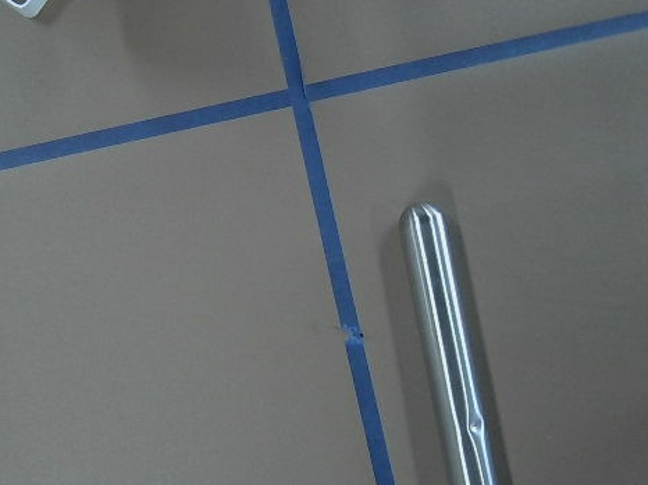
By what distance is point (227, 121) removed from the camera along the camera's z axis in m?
0.361

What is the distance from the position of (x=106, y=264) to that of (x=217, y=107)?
0.107m

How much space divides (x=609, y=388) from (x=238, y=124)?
0.252 m

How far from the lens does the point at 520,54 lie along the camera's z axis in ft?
1.226

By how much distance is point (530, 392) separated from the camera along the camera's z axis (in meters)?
0.363

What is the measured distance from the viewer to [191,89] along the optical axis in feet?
1.184

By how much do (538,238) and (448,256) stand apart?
0.180 ft

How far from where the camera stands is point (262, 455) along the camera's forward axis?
0.352m

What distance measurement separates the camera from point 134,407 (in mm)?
349

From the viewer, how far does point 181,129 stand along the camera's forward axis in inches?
14.15

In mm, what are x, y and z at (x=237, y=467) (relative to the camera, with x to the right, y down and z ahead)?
(-48, 125, 351)

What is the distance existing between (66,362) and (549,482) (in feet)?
0.905

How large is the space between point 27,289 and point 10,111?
0.329ft

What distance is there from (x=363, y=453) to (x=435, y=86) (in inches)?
8.18

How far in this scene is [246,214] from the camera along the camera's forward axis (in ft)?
1.178

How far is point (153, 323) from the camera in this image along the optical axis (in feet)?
1.156

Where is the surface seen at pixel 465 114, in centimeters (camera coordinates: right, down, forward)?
(7.8, -7.1, 37.0)

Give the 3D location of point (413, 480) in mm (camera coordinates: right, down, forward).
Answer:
(49, 131, 356)
